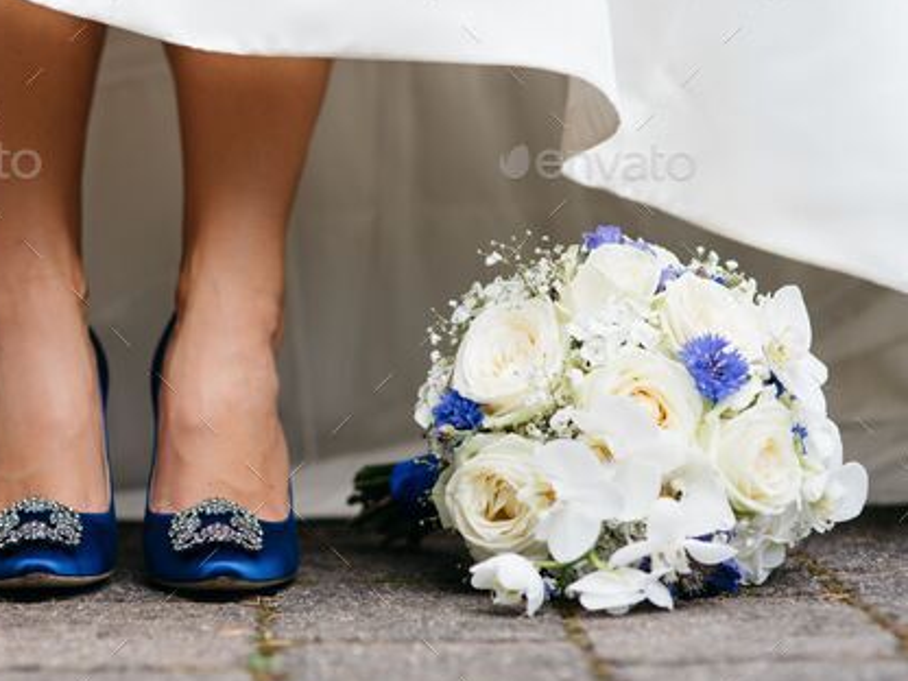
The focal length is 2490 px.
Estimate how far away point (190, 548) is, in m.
1.344
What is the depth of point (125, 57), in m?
1.679
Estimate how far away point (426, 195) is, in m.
1.710
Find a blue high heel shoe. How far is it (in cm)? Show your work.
Pixel: (214, 533)
Edges: (153, 356), (247, 590)
Size in pixels = √((247 − 153)² + (590 − 356)²) = 252 px
Real size ≈ 13.6 cm
Distance from the camera = focal length × real size / size in pixels = 2490 × 13.6 / 252 = 134.4 cm
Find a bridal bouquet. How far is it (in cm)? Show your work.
Pixel: (618, 428)
Edges: (361, 472), (832, 424)
Size in pixels = √((832 − 361)² + (472 − 424)²) = 473 px
Real size ≈ 25.3 cm
Distance from the camera = focal length × real size / size in pixels = 2490 × 25.3 / 473 = 133.2 cm
